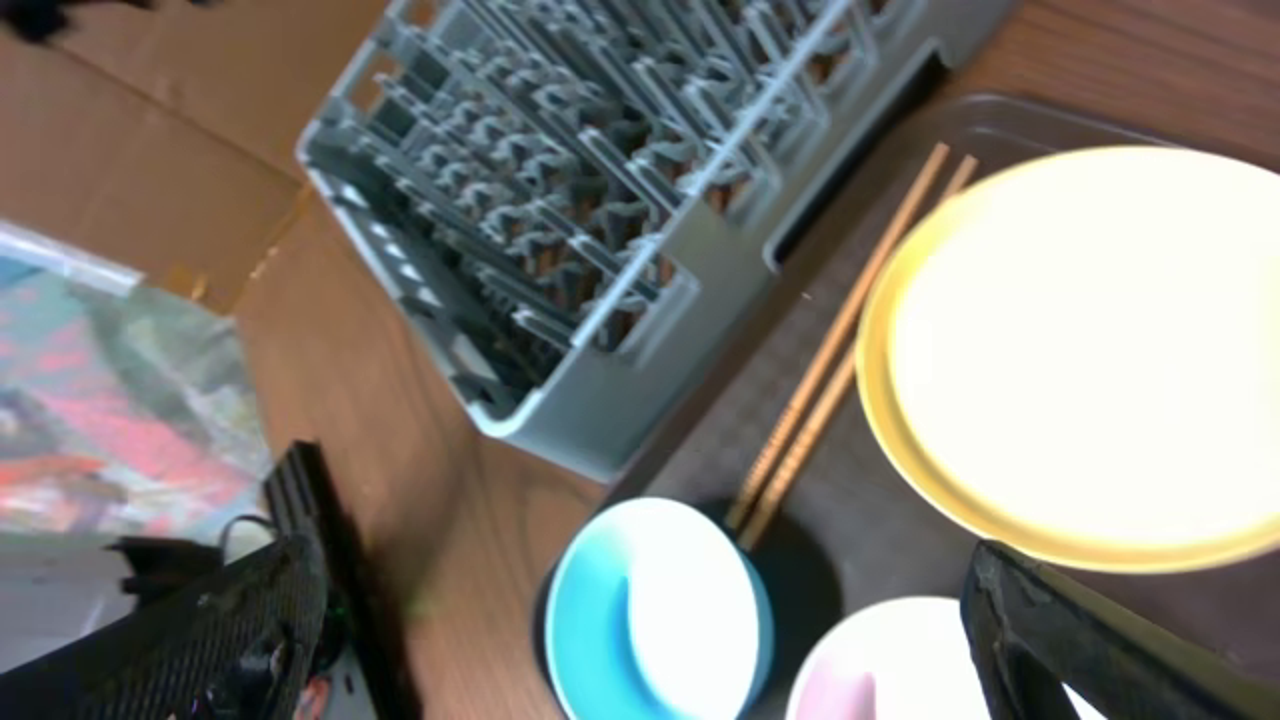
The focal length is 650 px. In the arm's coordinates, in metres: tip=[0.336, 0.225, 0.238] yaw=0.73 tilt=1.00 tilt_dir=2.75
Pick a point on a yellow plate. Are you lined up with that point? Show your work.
Yellow plate: at (1069, 333)
Going straight down, the gripper lands at: (937, 632)
Gap right in the image ≈ 0.072 m
Gap up in the image ≈ 0.124 m
Image right, in the arm's axes = (cos(yaw), sin(yaw)) = (cos(0.73), sin(0.73)) = (0.745, 0.667)
Image up, in the arm's axes = (-sin(yaw), cos(yaw)) = (-0.667, 0.745)
Move = gap right * image right + gap up * image up = 0.072 * (0.745, 0.667) + 0.124 * (-0.667, 0.745) = (-0.029, 0.140) m
Goal = tip + move = (0.336, 0.225) + (-0.029, 0.140) = (0.307, 0.365) m
Length of the move = sqrt((-0.029)^2 + 0.140^2) = 0.143 m
Lined up (within 0.02 m)? 0.143 >= 0.02, so no
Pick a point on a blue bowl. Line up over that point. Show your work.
Blue bowl: at (661, 619)
Going straight down, the gripper lands at: (937, 632)
Gap right in the image ≈ -0.146 m
Gap up in the image ≈ 0.010 m
Image right, in the arm's axes = (cos(yaw), sin(yaw)) = (cos(0.73), sin(0.73)) = (0.745, 0.667)
Image up, in the arm's axes = (-sin(yaw), cos(yaw)) = (-0.667, 0.745)
Move = gap right * image right + gap up * image up = -0.146 * (0.745, 0.667) + 0.010 * (-0.667, 0.745) = (-0.115, -0.090) m
Goal = tip + move = (0.336, 0.225) + (-0.115, -0.090) = (0.221, 0.135) m
Length of the move = sqrt((-0.115)^2 + (-0.090)^2) = 0.146 m
Lined up before moving (within 0.02 m)? 0.146 >= 0.02, so no
